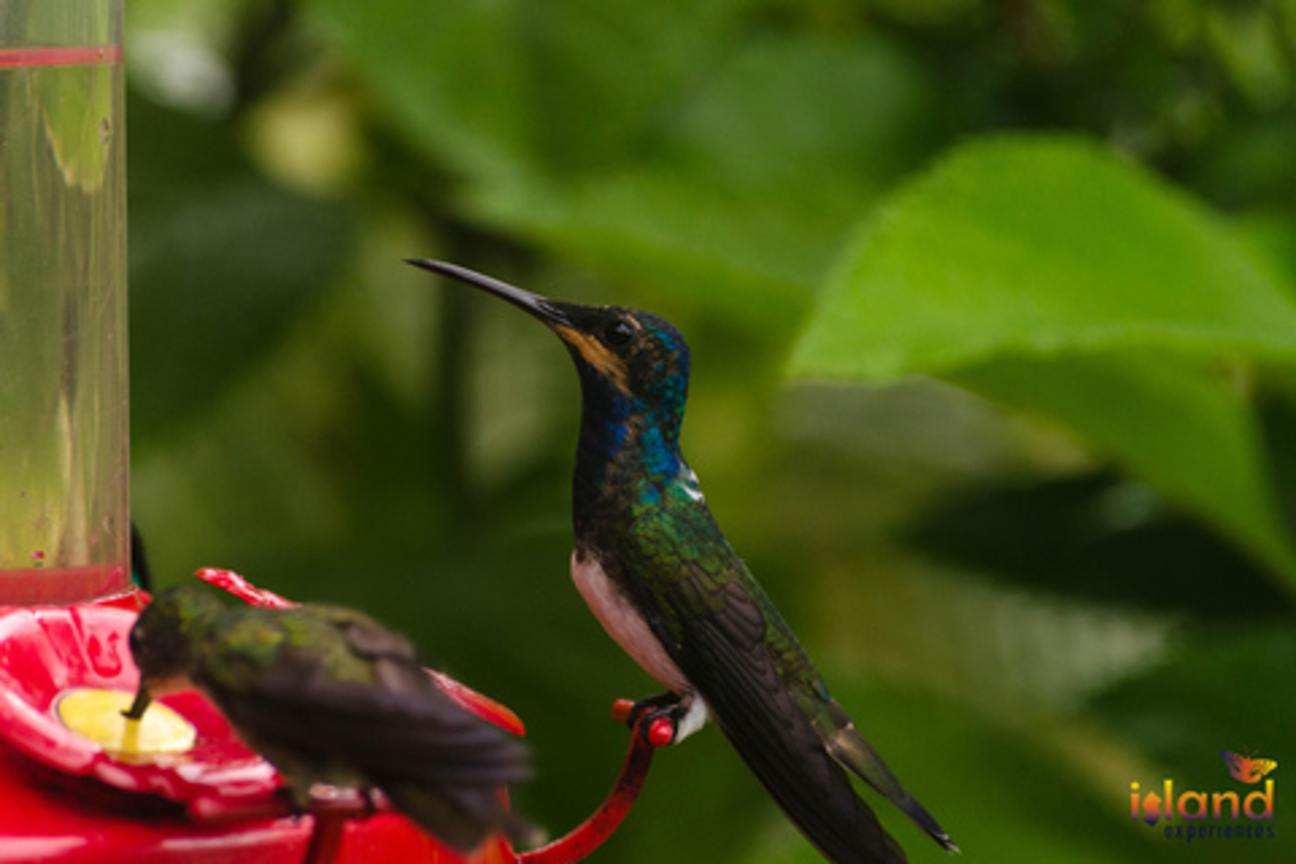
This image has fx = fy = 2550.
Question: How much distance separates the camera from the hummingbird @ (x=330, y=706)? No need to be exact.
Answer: Approximately 344 millimetres.

